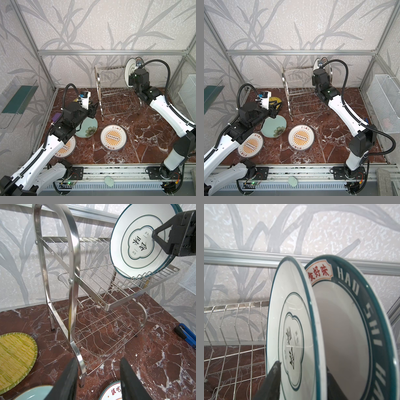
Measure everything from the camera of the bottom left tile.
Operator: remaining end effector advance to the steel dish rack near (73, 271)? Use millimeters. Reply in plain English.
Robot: The forward distance from the fingertips along the approach axis to the steel dish rack near (73, 271) is 106 mm.
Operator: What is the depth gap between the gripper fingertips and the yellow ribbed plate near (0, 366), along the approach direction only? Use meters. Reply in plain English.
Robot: The forward distance from the fingertips along the approach axis to the yellow ribbed plate near (0, 366) is 0.160 m.
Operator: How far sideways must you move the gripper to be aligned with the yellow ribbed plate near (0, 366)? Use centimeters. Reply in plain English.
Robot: The lateral shift required before the jaws line up with the yellow ribbed plate near (0, 366) is 30.5 cm to the left.
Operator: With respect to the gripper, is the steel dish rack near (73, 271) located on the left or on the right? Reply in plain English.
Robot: Measured against the claw, the steel dish rack near (73, 271) lies left.
